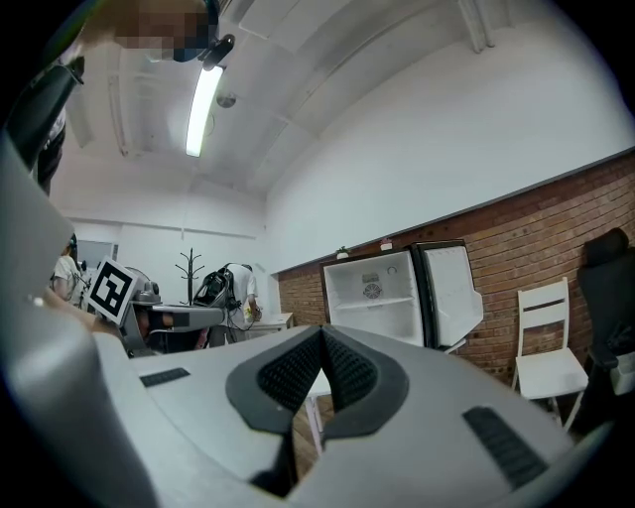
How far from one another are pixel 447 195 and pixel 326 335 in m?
1.162

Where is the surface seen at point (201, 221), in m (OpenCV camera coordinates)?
(-2.016, -0.533, 2.155)

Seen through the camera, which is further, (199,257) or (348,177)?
(199,257)

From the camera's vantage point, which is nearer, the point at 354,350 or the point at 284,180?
the point at 354,350

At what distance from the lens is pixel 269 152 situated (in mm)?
2059

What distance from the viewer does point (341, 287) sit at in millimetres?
837

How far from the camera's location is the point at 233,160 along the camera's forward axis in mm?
2124

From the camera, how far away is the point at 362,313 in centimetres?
77.3

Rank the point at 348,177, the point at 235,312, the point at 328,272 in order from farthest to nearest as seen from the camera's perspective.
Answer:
the point at 348,177, the point at 235,312, the point at 328,272

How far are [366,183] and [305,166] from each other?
116.5 cm

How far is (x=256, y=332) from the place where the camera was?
5.184 ft

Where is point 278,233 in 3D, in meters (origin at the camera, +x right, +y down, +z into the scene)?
(-0.689, -0.320, 2.435)

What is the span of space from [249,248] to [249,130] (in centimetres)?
193.1

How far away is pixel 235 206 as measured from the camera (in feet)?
8.568

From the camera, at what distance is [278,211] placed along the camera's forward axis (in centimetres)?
250.7

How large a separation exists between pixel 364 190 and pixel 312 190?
79.6 centimetres

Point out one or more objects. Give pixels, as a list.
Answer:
- shelf [382,302]

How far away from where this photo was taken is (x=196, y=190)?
2.168m
